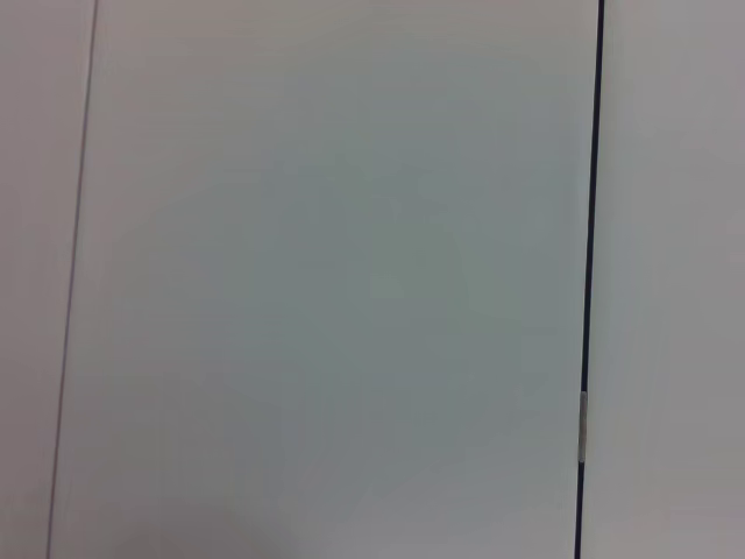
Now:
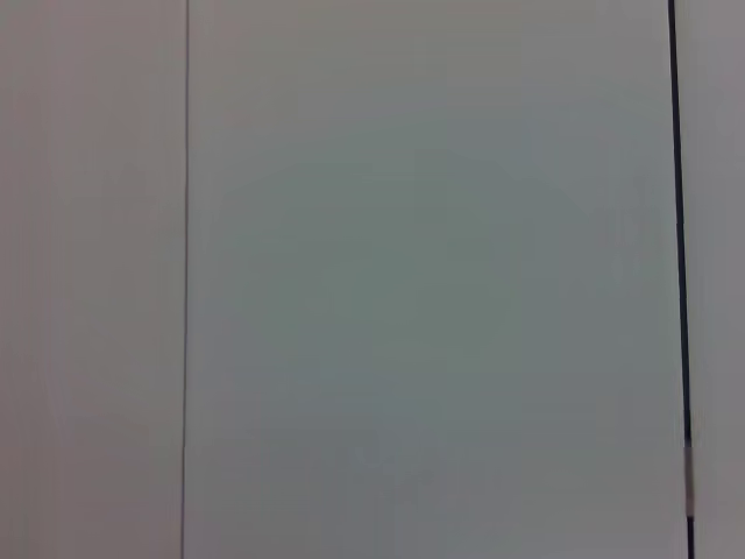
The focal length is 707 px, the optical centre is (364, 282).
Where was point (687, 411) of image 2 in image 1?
[584, 359]
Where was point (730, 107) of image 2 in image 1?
[650, 69]
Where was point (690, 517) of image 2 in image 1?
[582, 463]
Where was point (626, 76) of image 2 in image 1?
[557, 29]
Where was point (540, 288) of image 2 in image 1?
[456, 231]
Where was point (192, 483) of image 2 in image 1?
[68, 419]
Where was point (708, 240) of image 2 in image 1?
[618, 195]
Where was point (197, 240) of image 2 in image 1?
[95, 157]
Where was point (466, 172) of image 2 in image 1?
[393, 110]
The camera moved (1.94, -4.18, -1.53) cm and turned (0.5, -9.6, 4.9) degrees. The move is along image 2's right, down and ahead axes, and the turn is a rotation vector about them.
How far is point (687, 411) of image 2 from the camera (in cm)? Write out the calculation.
Match in image 1: (584, 359)
Lens distortion: small
Corrected for the turn = (584, 359) rotated by (-0.5, 9.6, -4.9) degrees = (729, 345)
Parallax in y = 345 - 411 = -66 px
Pixels from centre = 345 - 282 = 63 px
Depth = (focal length * move down - pixels from centre * move ahead) / parallax = (707 * (-4.18) - 63 * (-1.53)) / (-66) = (-2955.26 - (-96.39)) / (-66) = -2858.87 / (-66) = 43.3 cm
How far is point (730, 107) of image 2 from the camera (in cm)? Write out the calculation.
Match in image 1: (650, 69)
Lens distortion: small
Corrected for the turn = (650, 69) rotated by (-0.5, 9.6, -4.9) degrees = (777, 27)
Parallax in y = 27 - 107 = -80 px
Pixels from centre = 27 - 282 = -255 px
Depth = (focal length * move down - pixels from centre * move ahead) / parallax = (707 * (-4.18) - (-255) * (-1.53)) / (-80) = (-2955.26 - 390.15) / (-80) = -3345.41 / (-80) = 41.8 cm
